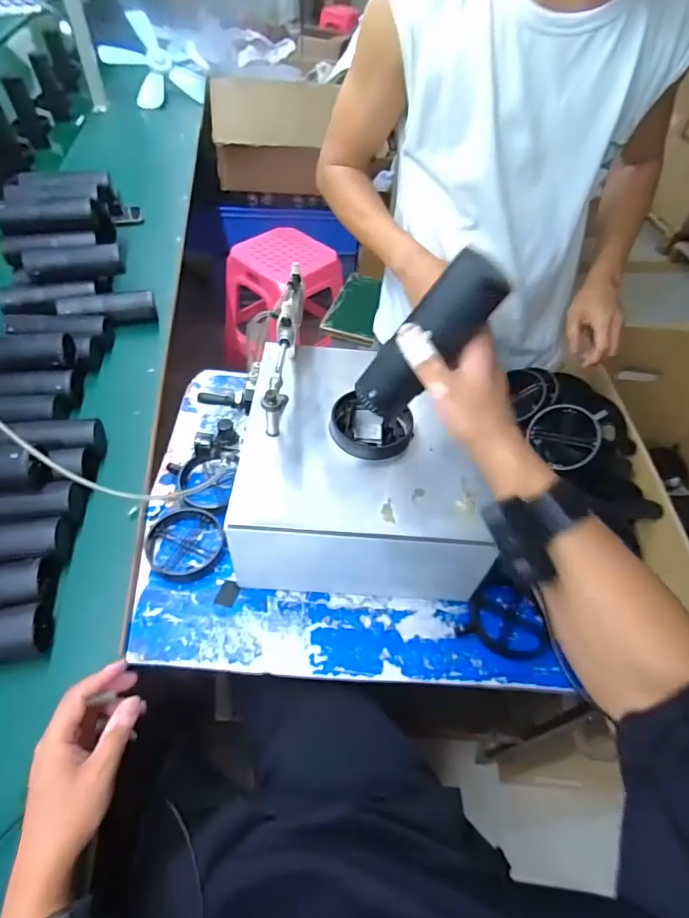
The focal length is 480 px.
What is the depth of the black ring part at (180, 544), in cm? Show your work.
Opposite edges: (145, 544), (226, 544)
Physical size ≈ 10.8 cm
Size in the image = 226 − 145 = 81 px
Depth = focal length × physical size / size in the image = 480 × 10.8 / 81 = 64.0 cm
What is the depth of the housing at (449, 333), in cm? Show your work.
Opposite edges: (494, 264), (371, 411)
Physical size ≈ 17.3 cm
Size in the image = √((494 − 371)² + (411 − 264)²) = 192 px
Depth = focal length × physical size / size in the image = 480 × 17.3 / 192 = 43.2 cm
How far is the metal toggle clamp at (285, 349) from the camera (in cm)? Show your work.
Opposite edges: (298, 266), (268, 435)
Physical size ≈ 22.1 cm
Size in the image = √((298 − 268)² + (435 − 266)²) = 172 px
Depth = focal length × physical size / size in the image = 480 × 22.1 / 172 = 61.7 cm
